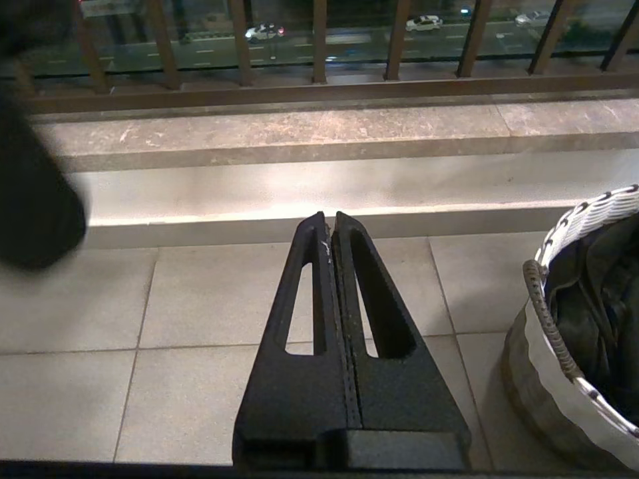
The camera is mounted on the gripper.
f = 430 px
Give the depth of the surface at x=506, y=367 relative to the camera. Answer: 72.5 centimetres.
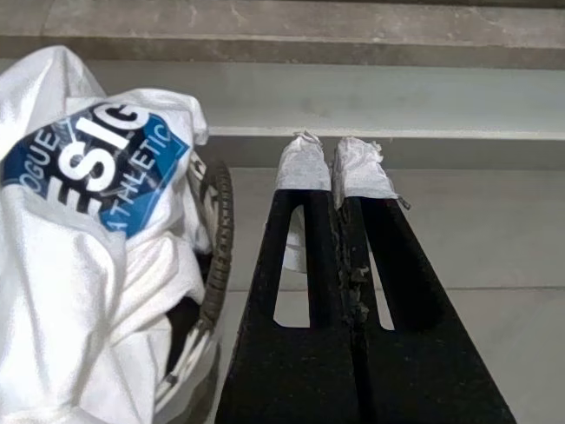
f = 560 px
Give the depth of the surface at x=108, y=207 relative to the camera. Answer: 46.0 centimetres.
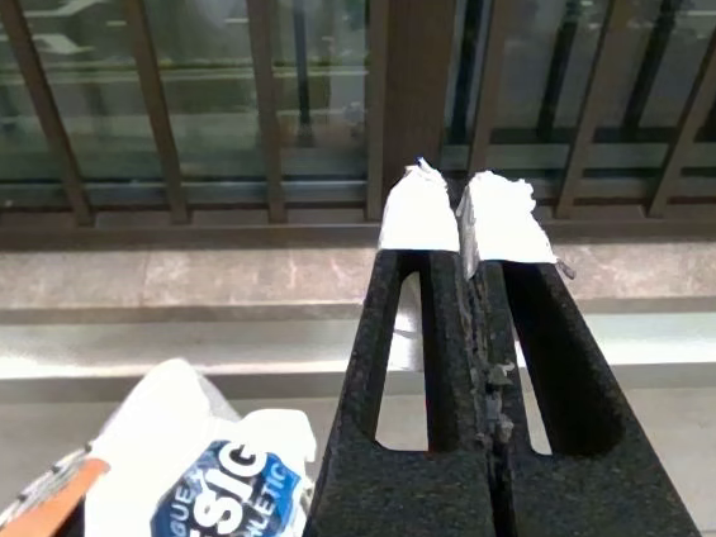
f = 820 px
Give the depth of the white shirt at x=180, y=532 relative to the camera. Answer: 77.5 centimetres.
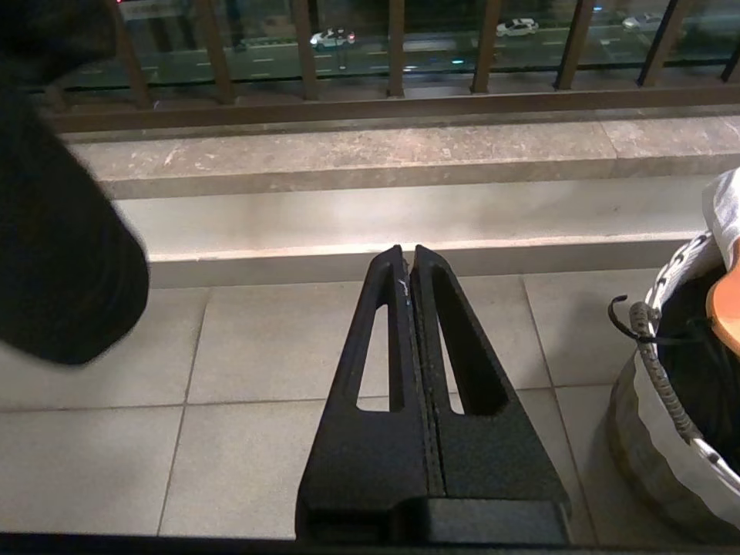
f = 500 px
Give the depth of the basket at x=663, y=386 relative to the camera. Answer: 46.0 centimetres.
